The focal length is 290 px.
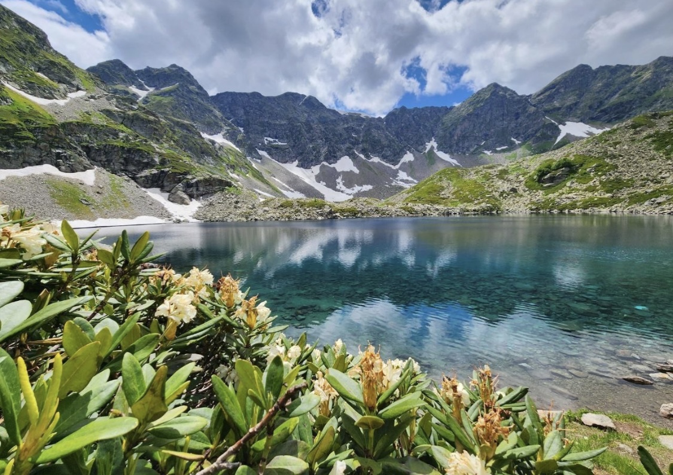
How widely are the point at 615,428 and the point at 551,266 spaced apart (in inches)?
1162

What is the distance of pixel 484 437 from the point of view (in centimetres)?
189

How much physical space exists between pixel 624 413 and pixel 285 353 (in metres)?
14.7

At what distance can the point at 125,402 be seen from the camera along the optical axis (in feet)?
4.97

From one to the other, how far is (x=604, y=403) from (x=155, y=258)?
16701 millimetres

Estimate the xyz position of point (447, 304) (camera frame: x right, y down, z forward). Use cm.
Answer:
(907, 549, 2344)

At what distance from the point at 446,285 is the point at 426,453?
2874 centimetres

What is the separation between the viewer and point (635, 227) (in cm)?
6462

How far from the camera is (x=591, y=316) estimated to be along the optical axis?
2016 cm

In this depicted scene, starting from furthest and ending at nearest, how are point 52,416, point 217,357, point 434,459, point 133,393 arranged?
point 217,357 > point 434,459 > point 133,393 > point 52,416

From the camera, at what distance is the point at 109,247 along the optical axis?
12.2ft

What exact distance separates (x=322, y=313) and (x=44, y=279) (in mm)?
20854

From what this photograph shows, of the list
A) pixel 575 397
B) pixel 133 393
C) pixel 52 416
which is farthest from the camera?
pixel 575 397

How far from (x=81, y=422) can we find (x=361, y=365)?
1471 mm

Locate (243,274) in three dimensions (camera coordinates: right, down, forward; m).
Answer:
(-11.26, 4.51, 34.69)

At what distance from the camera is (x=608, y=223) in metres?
73.9

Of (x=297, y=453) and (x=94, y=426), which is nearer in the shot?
(x=94, y=426)

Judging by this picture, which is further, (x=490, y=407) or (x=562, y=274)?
(x=562, y=274)

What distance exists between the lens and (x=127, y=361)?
1.38 metres

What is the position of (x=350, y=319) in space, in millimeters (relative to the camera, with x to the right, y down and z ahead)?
(1065, 6101, 21328)

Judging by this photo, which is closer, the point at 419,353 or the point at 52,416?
the point at 52,416

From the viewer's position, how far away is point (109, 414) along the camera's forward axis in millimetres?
1619

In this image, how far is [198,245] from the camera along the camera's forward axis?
60406mm
